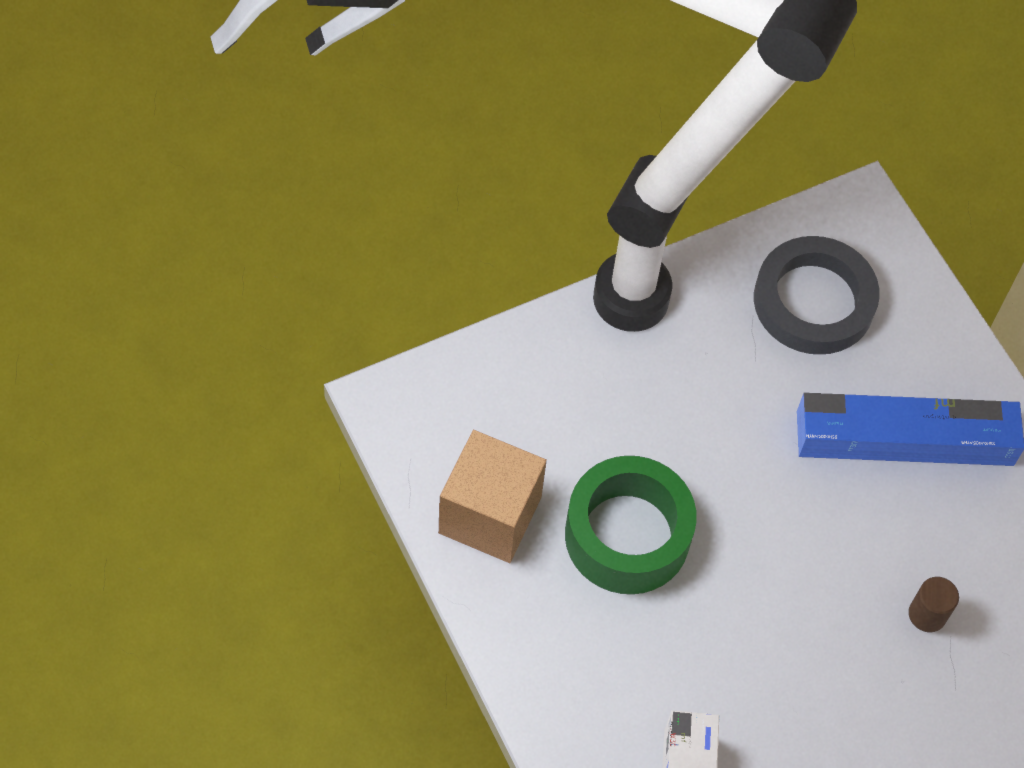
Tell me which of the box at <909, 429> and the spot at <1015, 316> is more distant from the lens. spot at <1015, 316>
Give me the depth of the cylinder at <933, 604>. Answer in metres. 1.72
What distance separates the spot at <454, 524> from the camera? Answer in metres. 1.75
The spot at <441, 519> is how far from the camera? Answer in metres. 1.75
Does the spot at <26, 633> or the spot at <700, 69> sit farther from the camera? spot at <700, 69>
